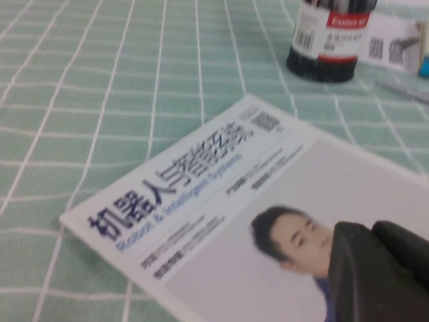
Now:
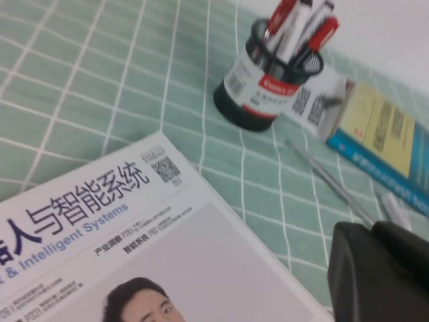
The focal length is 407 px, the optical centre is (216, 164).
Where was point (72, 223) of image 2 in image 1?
[198, 174]
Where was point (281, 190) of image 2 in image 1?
[390, 121]
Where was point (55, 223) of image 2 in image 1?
[182, 177]
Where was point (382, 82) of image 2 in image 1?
out of view
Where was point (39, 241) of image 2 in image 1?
[174, 192]
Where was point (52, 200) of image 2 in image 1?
[175, 161]
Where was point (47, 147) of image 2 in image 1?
[155, 135]
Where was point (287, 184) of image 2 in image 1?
[393, 115]
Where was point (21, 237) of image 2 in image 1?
[158, 191]
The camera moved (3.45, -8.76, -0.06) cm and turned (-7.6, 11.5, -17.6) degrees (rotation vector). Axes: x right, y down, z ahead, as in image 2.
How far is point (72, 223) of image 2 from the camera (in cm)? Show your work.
Match in image 1: (198, 174)
Lens distortion: small
Corrected for the turn = (198, 174) rotated by (7.6, -11.5, 17.6) degrees = (121, 101)
Disparity in y = 101 - 223 = -122 px
Pixels from centre = 101 - 164 = -63 px
Depth = (focal length * move down - pixels from centre * move ahead) / disparity = (407 * (-8.76) - (-63) * (-0.06)) / (-122) = (-3565.32 - 3.78) / (-122) = -3569.1 / (-122) = 29.3 cm
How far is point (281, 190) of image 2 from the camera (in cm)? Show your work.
Match in image 1: (390, 121)
Lens distortion: small
Corrected for the turn = (390, 121) rotated by (7.6, -11.5, 17.6) degrees = (315, 111)
Disparity in y = 111 - 190 = -79 px
Pixels from centre = 111 - 164 = -53 px
Depth = (focal length * move down - pixels from centre * move ahead) / disparity = (407 * (-8.76) - (-53) * (-0.06)) / (-79) = (-3565.32 - 3.18) / (-79) = -3568.5 / (-79) = 45.2 cm
